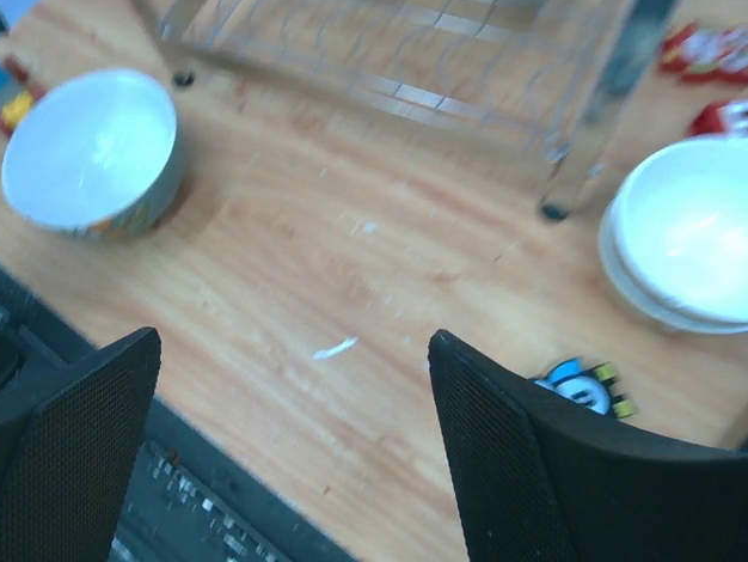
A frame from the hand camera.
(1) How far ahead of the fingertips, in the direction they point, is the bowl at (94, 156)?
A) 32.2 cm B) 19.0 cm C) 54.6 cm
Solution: A) 32.2 cm
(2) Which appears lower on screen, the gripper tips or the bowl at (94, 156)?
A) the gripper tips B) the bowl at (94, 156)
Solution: A) the gripper tips
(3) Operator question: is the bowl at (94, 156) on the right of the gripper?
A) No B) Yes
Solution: A) No
